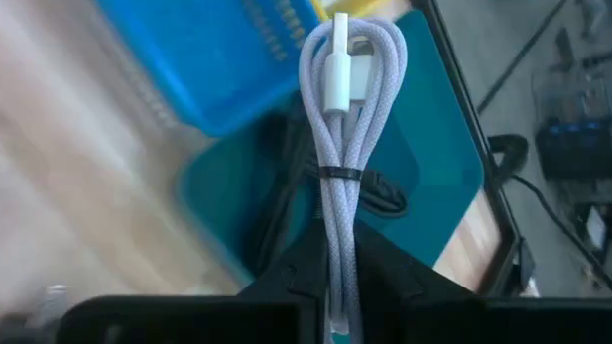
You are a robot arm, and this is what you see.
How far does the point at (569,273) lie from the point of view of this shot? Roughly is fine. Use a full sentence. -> The point at (569,273) sits 3086 millimetres from the camera.
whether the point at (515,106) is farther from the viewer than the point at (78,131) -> yes
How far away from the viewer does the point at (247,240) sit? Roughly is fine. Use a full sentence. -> The distance between the lens and the point at (247,240) is 237 millimetres.
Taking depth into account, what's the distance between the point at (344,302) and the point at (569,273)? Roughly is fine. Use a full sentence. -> The segment joining the point at (344,302) and the point at (569,273) has a length of 4053 millimetres.
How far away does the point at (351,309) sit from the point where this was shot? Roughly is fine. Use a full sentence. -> The point at (351,309) has a depth from the camera of 83 millimetres.
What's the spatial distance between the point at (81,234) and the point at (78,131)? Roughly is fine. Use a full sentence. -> Measured in 3D, the distance from the point at (81,234) to the point at (78,131) is 59 millimetres.
